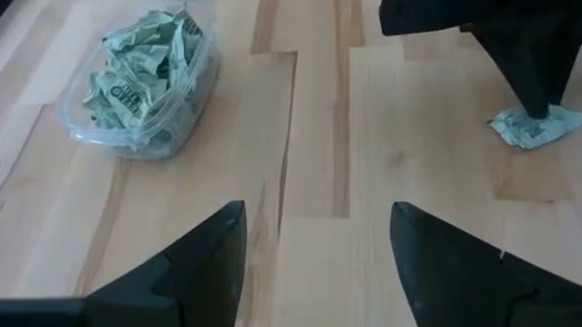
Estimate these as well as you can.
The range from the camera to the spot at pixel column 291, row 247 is 24.4 centimeters.
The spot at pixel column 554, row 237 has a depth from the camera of 22.3 centimeters.
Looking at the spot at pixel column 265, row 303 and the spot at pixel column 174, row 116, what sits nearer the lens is the spot at pixel column 265, row 303.
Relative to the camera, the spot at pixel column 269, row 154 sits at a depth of 28.4 centimeters.
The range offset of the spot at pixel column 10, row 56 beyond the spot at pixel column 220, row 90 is 7.3 centimeters.
